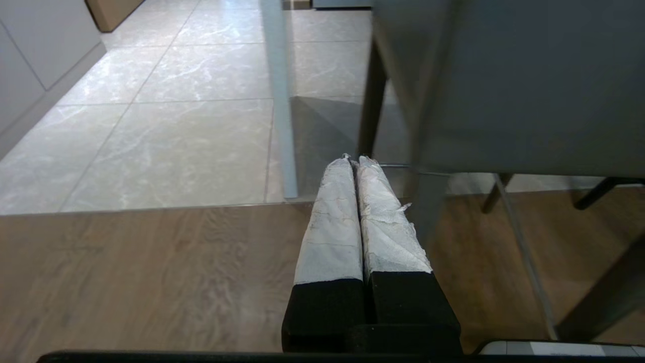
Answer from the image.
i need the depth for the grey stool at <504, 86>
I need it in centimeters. 24.9 cm
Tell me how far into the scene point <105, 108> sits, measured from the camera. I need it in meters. 1.386 m
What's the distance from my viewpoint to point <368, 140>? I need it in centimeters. 78.0 cm
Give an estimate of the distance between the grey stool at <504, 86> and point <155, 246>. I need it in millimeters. 915 mm
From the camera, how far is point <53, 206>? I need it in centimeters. 100.2 cm
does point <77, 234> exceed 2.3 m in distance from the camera No
